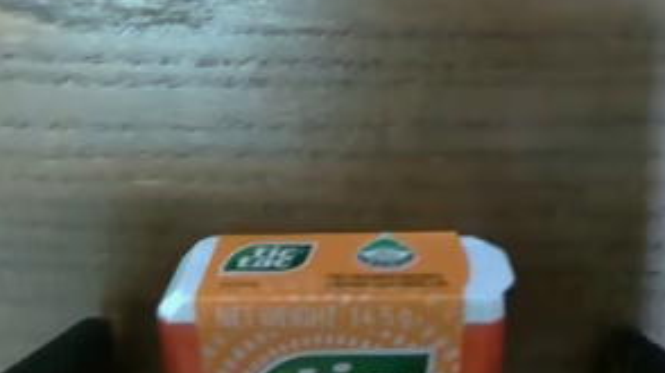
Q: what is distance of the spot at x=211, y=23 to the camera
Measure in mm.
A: Roughly 81 mm
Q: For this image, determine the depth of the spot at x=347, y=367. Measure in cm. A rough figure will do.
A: Roughly 8 cm
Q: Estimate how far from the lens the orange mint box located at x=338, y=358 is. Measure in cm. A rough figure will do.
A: Roughly 8 cm
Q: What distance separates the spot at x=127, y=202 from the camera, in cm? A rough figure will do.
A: Roughly 9 cm
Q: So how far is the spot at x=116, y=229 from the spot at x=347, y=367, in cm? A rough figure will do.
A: Roughly 3 cm
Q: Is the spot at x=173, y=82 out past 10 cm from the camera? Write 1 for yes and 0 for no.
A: 0
